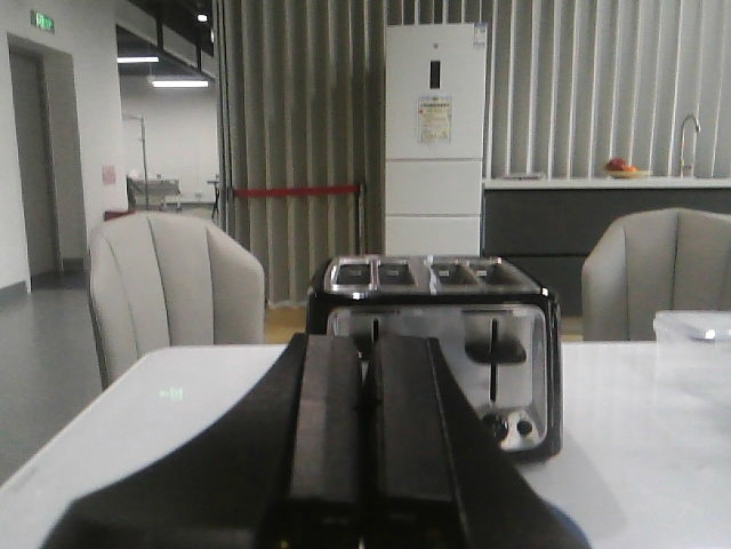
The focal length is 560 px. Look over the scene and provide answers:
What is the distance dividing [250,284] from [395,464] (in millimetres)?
1516

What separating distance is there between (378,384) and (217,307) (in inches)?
59.82

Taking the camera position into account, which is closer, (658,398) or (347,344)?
(347,344)

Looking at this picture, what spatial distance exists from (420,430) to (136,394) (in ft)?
2.41

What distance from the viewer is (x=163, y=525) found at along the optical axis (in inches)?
2.38

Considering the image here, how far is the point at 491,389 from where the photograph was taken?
546 mm

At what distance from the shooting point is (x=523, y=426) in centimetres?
54.3

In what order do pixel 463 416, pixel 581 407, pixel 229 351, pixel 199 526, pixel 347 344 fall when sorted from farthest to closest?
pixel 229 351 > pixel 581 407 > pixel 347 344 > pixel 463 416 > pixel 199 526

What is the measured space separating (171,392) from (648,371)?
0.66 m

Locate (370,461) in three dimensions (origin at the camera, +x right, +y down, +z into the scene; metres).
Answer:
(0.001, 0.030, 0.080)

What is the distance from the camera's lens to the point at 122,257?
138.6 cm

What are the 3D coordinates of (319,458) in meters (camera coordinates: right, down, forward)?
(-0.007, 0.029, 0.079)

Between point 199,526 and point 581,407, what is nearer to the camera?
point 199,526

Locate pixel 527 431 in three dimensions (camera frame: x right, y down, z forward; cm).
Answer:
(15.4, 17.5, 54.1)

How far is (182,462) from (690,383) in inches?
33.34

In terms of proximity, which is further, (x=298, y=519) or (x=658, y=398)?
(x=658, y=398)

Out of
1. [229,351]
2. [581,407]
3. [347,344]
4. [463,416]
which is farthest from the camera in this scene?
[229,351]

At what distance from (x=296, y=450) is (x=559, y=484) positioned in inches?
20.69

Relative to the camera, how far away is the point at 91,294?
49.78 inches

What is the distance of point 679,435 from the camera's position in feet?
2.03

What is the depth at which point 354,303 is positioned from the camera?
53.4 centimetres

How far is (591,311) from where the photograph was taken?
5.438ft

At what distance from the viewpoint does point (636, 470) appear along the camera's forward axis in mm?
550
